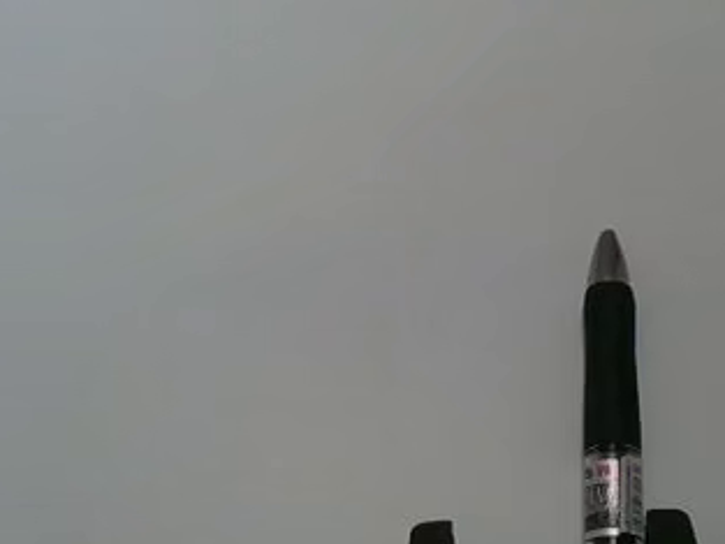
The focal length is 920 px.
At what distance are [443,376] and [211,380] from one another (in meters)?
0.048

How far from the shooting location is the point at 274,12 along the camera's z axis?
9.76 inches

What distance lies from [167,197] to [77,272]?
0.084 ft

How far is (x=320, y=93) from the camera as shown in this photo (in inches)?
9.10

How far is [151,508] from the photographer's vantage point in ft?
0.621

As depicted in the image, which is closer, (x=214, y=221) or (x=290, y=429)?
(x=290, y=429)

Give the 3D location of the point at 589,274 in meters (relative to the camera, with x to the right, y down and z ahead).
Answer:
(0.051, 0.001, 0.202)

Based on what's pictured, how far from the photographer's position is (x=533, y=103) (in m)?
0.224

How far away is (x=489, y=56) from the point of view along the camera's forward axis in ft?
0.765

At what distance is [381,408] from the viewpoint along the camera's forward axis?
195 mm

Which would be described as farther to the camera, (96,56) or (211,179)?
(96,56)

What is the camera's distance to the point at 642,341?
0.634 feet

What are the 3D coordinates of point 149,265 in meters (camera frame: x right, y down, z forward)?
(-0.046, -0.002, 0.212)

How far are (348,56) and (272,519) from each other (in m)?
0.116

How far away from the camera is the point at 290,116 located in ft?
0.750

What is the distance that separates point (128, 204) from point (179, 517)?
7.4 centimetres

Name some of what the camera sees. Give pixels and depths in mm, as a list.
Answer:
- pen [610, 413]: 180 mm

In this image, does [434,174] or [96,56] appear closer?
[434,174]
